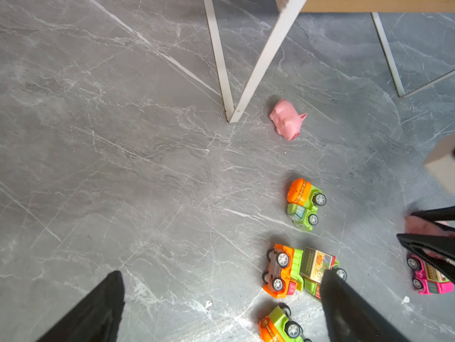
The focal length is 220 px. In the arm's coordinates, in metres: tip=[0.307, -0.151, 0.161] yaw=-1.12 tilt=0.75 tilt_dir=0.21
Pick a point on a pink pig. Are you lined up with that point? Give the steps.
Pink pig: pixel (286, 118)
Going straight down, the gripper lands at: (194, 245)
Offset right in the image ≈ 0.101 m
Offset up in the image ≈ 0.133 m
Image right, in the arm's axes = (cos(yaw), sin(yaw)) = (cos(-1.12), sin(-1.12)) = (0.436, -0.900)
Image up, in the arm's axes = (-sin(yaw), cos(yaw)) = (0.900, 0.436)
Move = offset right · image right + offset up · image up = 0.101 · (0.436, -0.900) + 0.133 · (0.900, 0.436) = (0.164, -0.033) m
Target = tip + move = (0.307, -0.151) + (0.164, -0.033) = (0.471, -0.184) m
Distance to move = √(0.164² + (-0.033)²) = 0.167 m
Lined up (within 0.02 m)? 0.167 ≥ 0.02, so no
